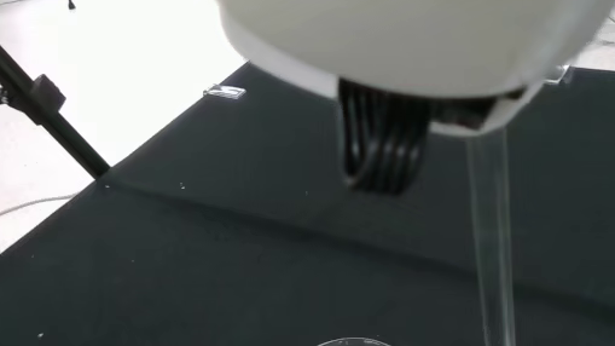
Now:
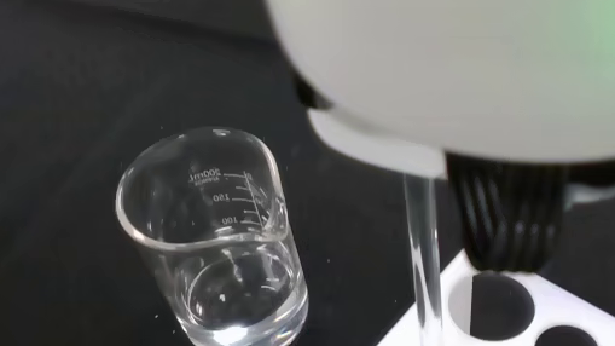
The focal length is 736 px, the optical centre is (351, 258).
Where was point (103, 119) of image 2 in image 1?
[236, 309]
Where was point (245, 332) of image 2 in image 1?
out of view
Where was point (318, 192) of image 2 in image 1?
out of view
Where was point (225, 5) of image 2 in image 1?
[342, 215]
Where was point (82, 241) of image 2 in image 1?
out of view
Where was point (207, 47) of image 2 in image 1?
[326, 251]
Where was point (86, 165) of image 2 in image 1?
out of view
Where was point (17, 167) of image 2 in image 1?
out of view
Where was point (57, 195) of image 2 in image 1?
out of view
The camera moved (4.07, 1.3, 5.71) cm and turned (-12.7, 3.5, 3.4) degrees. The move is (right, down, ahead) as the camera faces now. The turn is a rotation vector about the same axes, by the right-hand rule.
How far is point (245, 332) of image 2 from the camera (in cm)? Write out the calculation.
Match in image 1: out of view, so can't triangulate
Depth ≈ 34.2 cm
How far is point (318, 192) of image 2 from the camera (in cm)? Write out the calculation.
Match in image 1: out of view, so can't triangulate
Depth ≈ 42.6 cm
